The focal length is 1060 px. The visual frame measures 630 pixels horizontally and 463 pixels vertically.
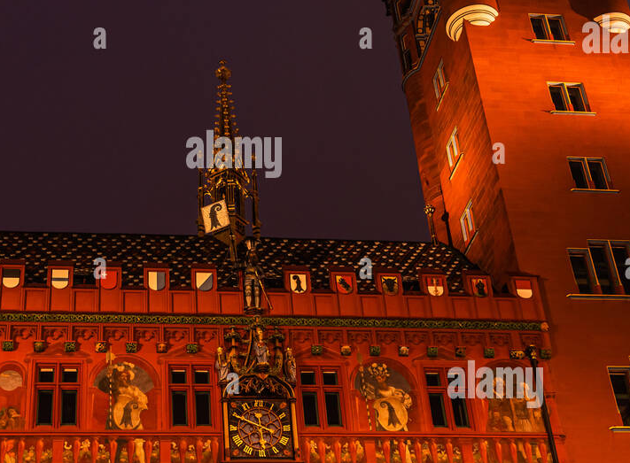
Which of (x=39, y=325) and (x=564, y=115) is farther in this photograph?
(x=564, y=115)

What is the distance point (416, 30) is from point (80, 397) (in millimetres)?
26710

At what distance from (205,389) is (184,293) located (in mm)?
3029

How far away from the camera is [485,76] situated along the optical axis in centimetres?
3898

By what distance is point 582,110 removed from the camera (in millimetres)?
39201

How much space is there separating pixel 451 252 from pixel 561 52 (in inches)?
339

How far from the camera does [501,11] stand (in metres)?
41.1

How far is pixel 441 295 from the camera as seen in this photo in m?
33.0

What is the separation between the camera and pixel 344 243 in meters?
40.0

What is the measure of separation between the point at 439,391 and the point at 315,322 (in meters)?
4.09

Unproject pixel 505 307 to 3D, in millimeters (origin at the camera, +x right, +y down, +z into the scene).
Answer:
(5862, 2345, 33334)

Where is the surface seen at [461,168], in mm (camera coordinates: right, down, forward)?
(5556, -2410, 40832)

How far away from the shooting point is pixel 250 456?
28766mm

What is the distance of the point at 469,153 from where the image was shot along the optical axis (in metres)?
39.9

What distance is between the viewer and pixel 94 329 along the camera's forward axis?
30.0 meters

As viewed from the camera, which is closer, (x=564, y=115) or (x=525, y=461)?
(x=525, y=461)

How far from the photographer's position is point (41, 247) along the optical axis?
36445mm

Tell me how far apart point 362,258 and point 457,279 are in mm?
4155

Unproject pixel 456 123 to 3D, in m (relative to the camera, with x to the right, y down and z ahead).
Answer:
(5.46, -4.19, 41.30)

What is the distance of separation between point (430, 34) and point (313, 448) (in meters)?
22.4
